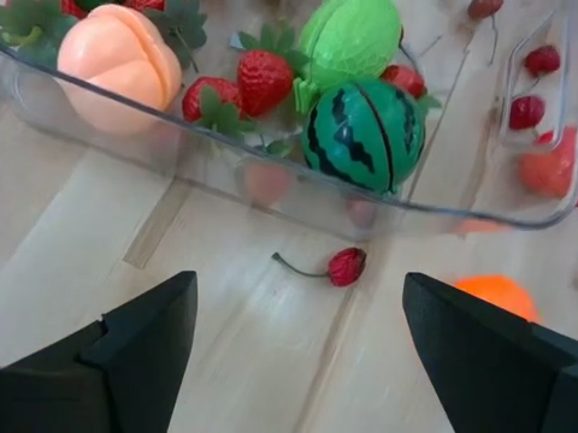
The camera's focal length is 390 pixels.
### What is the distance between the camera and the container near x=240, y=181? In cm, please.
21.9 cm

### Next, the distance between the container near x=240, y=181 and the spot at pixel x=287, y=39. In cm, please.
8.3 cm

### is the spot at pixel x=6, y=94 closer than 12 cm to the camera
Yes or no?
no

